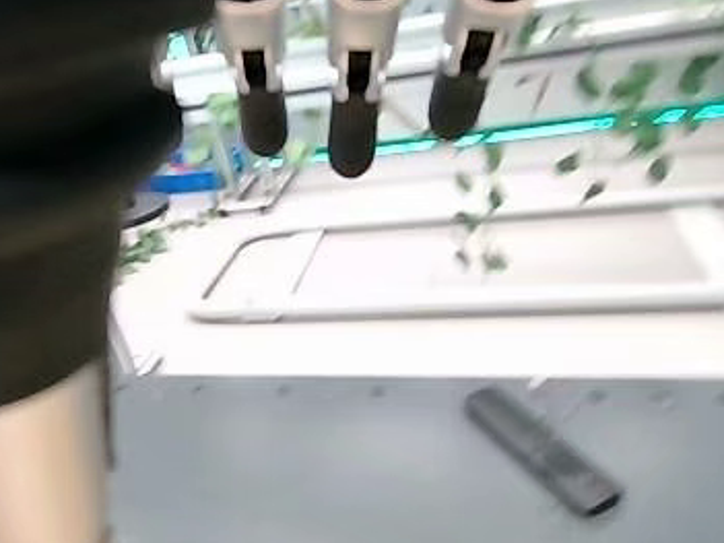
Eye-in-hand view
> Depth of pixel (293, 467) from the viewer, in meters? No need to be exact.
Roughly 0.56 m.
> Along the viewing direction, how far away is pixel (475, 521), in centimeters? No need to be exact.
About 48 cm from the camera.
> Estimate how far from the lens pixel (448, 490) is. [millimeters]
It's about 515 mm away.
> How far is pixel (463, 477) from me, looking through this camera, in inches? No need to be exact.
Its depth is about 21 in.
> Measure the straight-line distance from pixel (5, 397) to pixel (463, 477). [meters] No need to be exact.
Best guess: 0.50 m.
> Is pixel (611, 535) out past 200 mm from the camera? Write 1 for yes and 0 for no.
1
